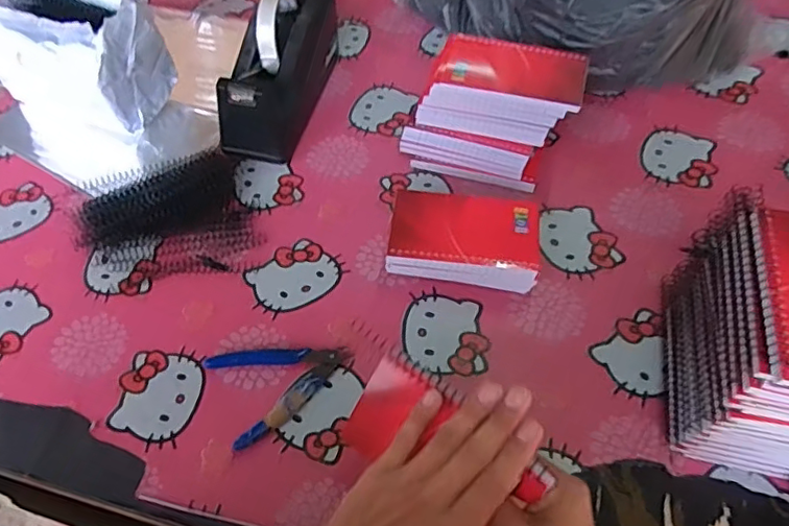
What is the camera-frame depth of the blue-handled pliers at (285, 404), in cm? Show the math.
Edge pixels: (202, 362), (342, 362)
True size parallel to the image plane: about 11.8 cm
Apparent size = 342 - 202 = 140 px
Focal length: about 590 px
Depth = focal length * true size / apparent size = 590 * 11.8 / 140 = 49.7 cm
